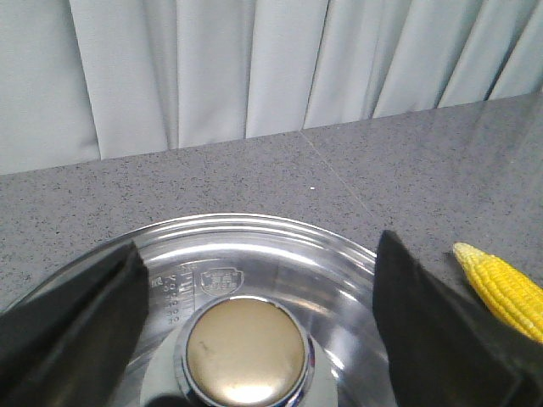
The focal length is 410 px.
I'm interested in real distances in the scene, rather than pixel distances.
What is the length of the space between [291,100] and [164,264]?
1.275 feet

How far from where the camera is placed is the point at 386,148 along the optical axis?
0.603 meters

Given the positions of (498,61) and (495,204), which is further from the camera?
(498,61)

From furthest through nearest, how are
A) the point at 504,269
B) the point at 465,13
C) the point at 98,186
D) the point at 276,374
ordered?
the point at 465,13 > the point at 98,186 > the point at 504,269 > the point at 276,374

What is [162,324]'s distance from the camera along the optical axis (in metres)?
0.239

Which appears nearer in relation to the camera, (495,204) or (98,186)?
(98,186)

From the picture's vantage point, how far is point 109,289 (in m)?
0.086

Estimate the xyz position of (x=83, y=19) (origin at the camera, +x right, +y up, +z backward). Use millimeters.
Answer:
(-177, 156, -394)

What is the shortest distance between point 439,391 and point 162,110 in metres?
0.479

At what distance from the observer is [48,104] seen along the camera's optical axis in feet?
1.453

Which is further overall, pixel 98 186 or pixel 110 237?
pixel 98 186

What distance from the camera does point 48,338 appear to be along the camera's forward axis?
0.228ft

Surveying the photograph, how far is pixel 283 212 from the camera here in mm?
473

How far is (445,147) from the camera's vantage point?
0.623 metres

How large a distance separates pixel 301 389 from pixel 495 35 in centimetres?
70.4

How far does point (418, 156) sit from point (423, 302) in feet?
1.782

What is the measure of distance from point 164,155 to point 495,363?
0.500 metres

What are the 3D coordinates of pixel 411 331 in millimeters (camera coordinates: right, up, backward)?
(30, -32, -90)

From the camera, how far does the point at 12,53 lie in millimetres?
396

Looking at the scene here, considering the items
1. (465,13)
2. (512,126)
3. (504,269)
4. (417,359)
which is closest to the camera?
(417,359)

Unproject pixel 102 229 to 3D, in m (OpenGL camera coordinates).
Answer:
(-0.172, -0.045, -0.422)

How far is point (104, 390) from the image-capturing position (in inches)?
3.38
